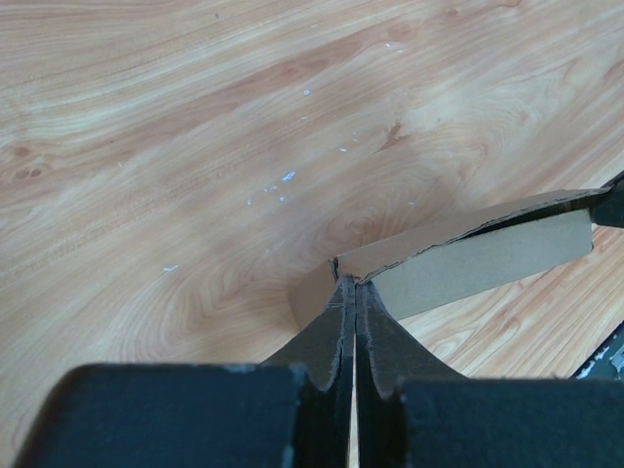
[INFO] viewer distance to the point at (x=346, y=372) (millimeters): 72
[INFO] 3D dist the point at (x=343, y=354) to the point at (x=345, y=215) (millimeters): 167
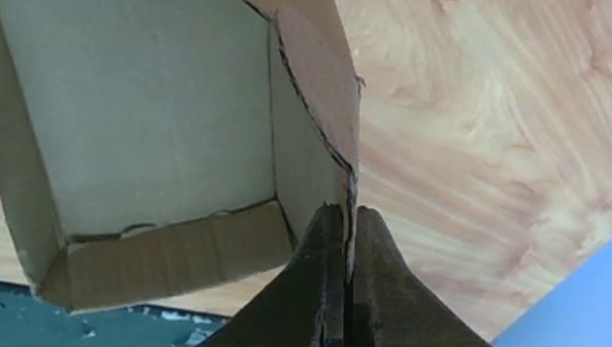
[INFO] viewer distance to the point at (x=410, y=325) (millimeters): 85
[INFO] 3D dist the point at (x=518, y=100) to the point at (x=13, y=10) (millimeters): 280
